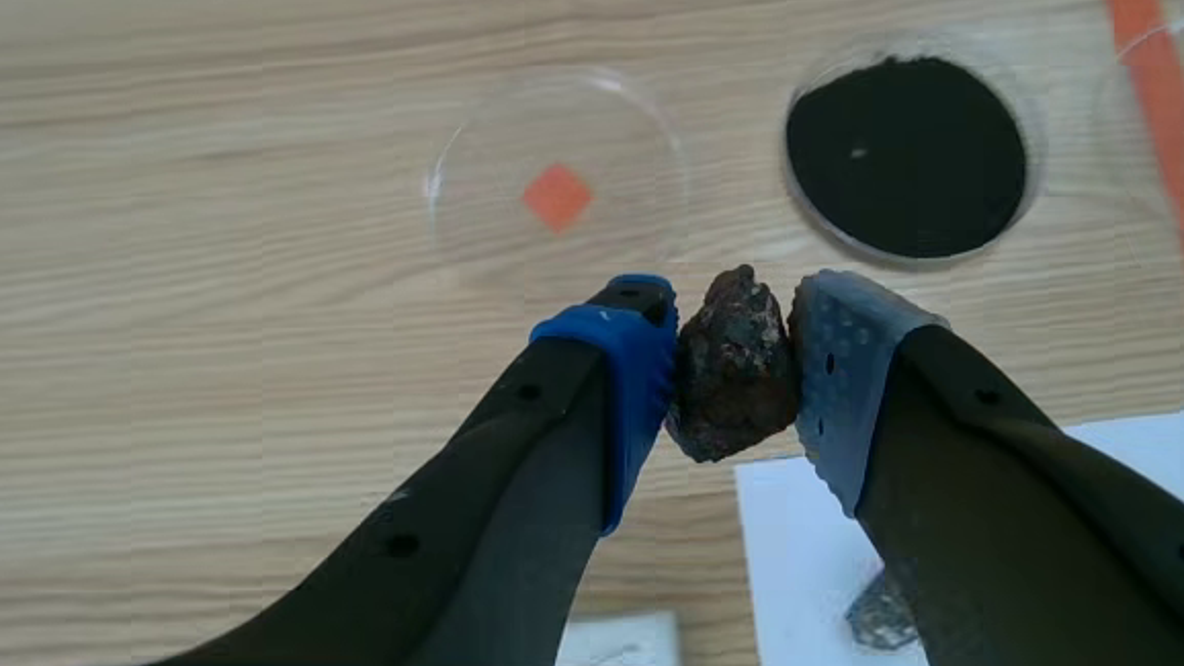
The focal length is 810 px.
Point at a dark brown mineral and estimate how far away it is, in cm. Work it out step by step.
Location: (734, 365)
Opposite edges: (703, 306), (747, 445)
Size in pixels = √((747 − 703)² + (445 − 306)²) = 146 px
True size ≈ 2.4 cm
Depth = focal length × true size ÷ size in pixels = 810 × 2.4 ÷ 146 = 13.3 cm
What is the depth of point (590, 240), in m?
0.280
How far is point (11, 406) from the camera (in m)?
0.272
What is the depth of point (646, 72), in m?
0.299
